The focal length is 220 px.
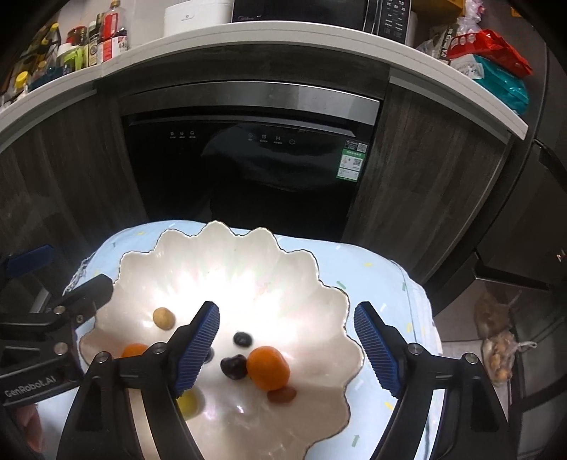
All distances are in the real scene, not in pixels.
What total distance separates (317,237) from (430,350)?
38.4 cm

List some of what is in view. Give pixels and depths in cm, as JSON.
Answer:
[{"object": "orange", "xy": [268, 368], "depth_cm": 17.3}, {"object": "blueberry", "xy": [243, 339], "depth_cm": 22.2}, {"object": "white scalloped plate", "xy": [248, 269], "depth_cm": 26.8}]

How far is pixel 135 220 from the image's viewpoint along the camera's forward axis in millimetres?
590

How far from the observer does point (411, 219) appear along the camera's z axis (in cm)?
45.5

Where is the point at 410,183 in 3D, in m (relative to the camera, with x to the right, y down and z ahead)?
(0.257, -0.126, 0.393)

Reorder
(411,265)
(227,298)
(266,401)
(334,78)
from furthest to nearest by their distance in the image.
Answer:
(411,265), (334,78), (227,298), (266,401)

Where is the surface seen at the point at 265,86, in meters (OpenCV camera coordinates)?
(-0.037, -0.275, 0.307)

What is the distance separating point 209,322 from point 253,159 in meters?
0.391

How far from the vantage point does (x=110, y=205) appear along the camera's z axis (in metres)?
0.463

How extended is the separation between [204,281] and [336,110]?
0.345 m

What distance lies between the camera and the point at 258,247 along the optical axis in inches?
10.39

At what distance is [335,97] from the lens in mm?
305

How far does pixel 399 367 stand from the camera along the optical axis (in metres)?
0.064

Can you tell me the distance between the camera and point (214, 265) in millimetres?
266

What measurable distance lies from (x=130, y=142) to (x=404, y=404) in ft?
2.147

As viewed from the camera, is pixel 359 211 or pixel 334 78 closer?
pixel 334 78

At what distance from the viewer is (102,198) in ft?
1.392
